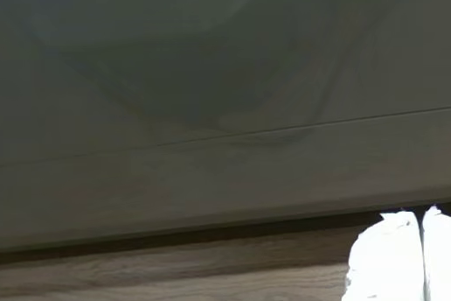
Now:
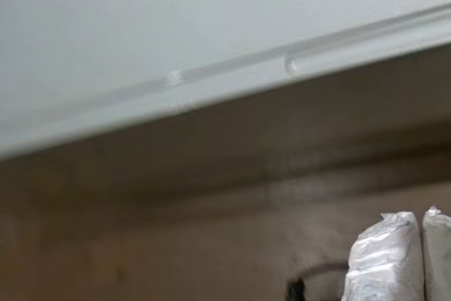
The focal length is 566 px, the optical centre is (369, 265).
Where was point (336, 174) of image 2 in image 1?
[175, 252]
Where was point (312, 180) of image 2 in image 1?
[147, 257]
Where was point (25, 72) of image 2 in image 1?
out of view
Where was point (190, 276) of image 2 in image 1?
out of view
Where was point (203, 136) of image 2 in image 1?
[0, 75]
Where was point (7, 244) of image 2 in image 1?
out of view
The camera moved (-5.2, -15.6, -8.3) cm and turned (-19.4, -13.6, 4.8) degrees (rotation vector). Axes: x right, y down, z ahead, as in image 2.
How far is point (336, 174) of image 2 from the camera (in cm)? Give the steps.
Match in image 1: (175, 252)
Lens distortion: small
Corrected for the turn = (175, 252) rotated by (19.4, 13.6, -4.8) degrees = (301, 68)
Shift in y = 68 - 174 = -106 px
Pixels from centre = 68 - 265 = -197 px
Depth = (focal length × move down - pixels from centre × move ahead) / shift = (566 × (-15.6) - (-197) × (-8.3)) / (-106) = (-8829.6 - 1635.1) / (-106) = -10464.7 / (-106) = 98.7 cm
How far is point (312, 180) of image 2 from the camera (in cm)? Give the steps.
Match in image 1: (147, 257)
Lens distortion: small
Corrected for the turn = (147, 257) rotated by (19.4, 13.6, -4.8) degrees = (276, 77)
Shift in y = 77 - 180 = -103 px
Pixels from centre = 77 - 265 = -188 px
Depth = (focal length × move down - pixels from centre × move ahead) / shift = (566 × (-15.6) - (-188) × (-8.3)) / (-103) = (-8829.6 - 1560.4) / (-103) = -10390 / (-103) = 100.9 cm
